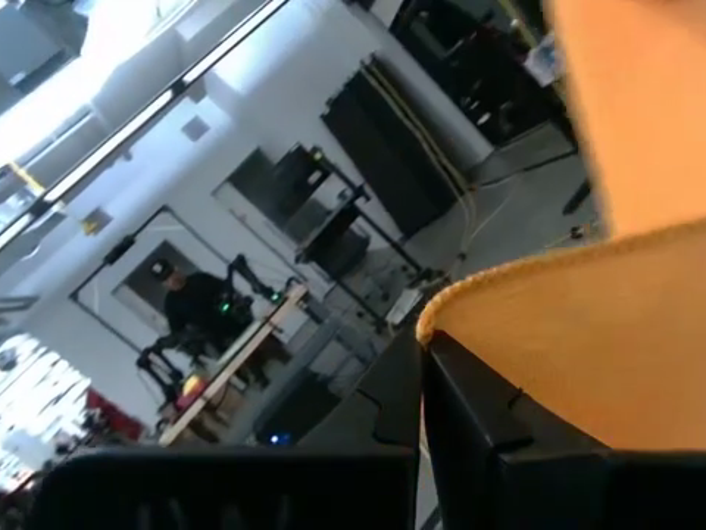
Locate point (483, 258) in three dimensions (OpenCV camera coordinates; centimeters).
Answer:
(92.8, -4.7, 334.3)

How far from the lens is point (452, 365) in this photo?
0.269 feet

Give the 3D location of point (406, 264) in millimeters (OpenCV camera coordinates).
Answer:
(444, -5, 3898)

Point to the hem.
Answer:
(614, 249)

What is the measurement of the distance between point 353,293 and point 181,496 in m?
3.476

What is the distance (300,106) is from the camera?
4.094 m

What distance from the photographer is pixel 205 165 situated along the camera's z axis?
3.813m

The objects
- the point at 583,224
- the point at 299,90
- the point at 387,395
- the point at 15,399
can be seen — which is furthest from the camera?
the point at 299,90

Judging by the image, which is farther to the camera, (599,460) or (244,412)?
(244,412)

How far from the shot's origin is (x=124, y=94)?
362.9cm

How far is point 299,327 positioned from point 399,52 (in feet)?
9.124

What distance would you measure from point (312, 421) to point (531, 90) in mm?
2202

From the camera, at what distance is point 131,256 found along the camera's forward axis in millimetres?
3584

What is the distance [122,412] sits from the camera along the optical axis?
11.727 feet

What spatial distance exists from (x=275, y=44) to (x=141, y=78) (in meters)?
1.118

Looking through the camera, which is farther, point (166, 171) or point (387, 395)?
point (166, 171)

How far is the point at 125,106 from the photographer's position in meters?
3.626

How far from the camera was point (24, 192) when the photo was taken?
3489 millimetres
